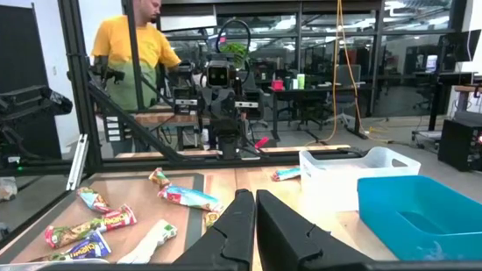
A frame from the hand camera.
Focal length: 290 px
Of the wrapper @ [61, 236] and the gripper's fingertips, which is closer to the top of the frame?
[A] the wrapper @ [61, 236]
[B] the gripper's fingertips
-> B
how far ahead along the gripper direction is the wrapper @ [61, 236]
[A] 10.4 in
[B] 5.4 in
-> A
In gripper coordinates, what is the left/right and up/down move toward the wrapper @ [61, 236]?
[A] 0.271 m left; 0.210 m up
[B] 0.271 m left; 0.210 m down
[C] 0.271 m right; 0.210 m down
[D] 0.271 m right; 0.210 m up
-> B
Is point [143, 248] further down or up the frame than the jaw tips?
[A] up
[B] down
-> B
